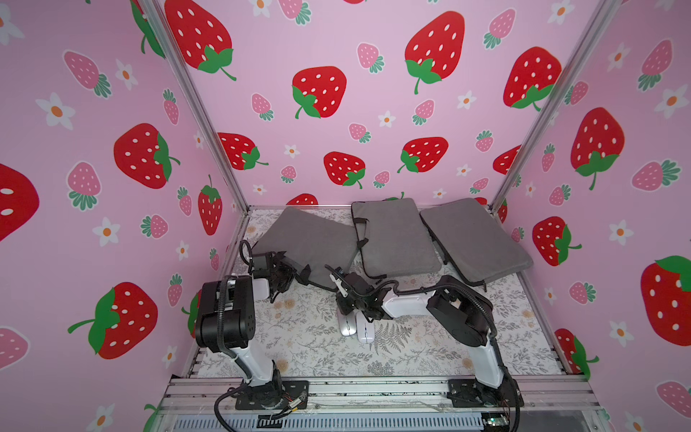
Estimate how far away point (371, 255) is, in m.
1.012
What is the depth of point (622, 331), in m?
0.664
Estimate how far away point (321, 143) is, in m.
1.032
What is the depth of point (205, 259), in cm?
98.7
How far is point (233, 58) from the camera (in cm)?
80.7
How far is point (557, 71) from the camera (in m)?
0.837
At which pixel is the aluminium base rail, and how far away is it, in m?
(181, 397), 0.763 m
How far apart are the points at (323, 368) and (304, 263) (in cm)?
36.6
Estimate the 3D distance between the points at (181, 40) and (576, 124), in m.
1.199
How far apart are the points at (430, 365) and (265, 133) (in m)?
0.978
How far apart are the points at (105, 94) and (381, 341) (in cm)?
95.8
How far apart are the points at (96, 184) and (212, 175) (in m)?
0.462
